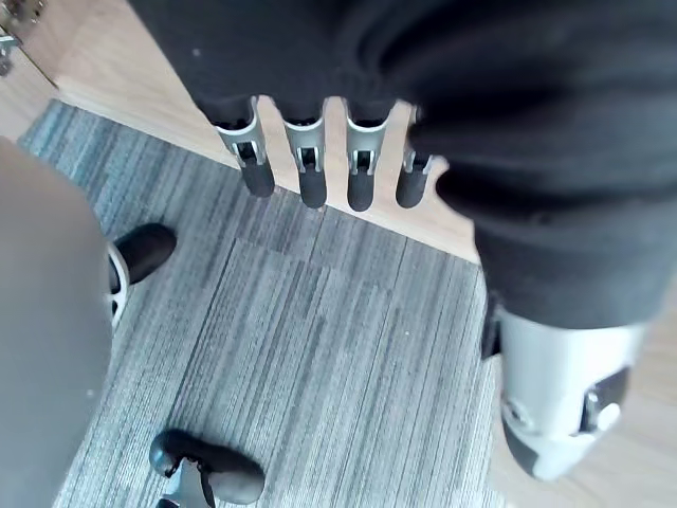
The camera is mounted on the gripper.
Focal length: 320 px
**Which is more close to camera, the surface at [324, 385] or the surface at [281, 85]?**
surface at [281, 85]

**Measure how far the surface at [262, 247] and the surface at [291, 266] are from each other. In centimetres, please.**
6

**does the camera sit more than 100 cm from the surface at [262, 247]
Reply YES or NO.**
NO.

